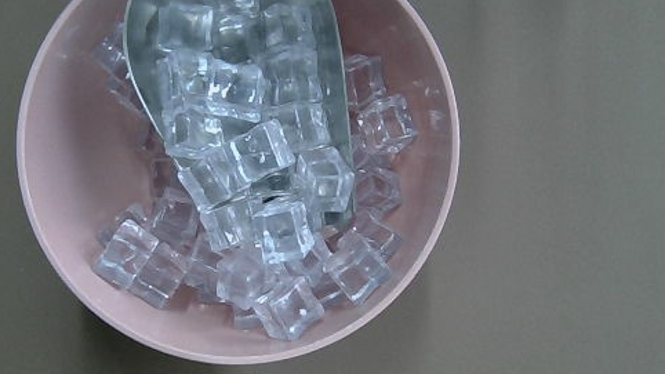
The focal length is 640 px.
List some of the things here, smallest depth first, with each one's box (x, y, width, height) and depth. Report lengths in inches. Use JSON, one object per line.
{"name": "clear ice cube", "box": [228, 120, 66, 62], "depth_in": 11.5}
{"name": "clear ice cube", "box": [252, 199, 63, 65], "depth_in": 11.6}
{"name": "clear ice cube", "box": [297, 146, 58, 67], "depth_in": 11.6}
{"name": "clear ice cube", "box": [262, 3, 54, 47], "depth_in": 11.6}
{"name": "clear ice cube", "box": [264, 46, 59, 60], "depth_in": 11.7}
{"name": "clear ice cube", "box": [157, 1, 57, 50], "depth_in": 11.7}
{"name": "clear ice cube", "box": [204, 59, 64, 64], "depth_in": 11.7}
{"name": "clear ice cube", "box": [268, 102, 63, 51], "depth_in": 11.7}
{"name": "clear ice cube", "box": [200, 199, 54, 52], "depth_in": 11.8}
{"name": "clear ice cube", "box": [254, 277, 70, 64], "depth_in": 11.8}
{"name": "clear ice cube", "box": [324, 230, 68, 75], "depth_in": 12.1}
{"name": "clear ice cube", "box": [92, 218, 68, 72], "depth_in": 12.5}
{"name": "clear ice cube", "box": [128, 242, 60, 67], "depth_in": 12.7}
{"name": "clear ice cube", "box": [357, 95, 60, 60], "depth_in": 13.1}
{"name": "clear ice cube", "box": [344, 54, 42, 56], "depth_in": 13.1}
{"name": "clear ice cube", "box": [355, 167, 46, 50], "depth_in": 13.4}

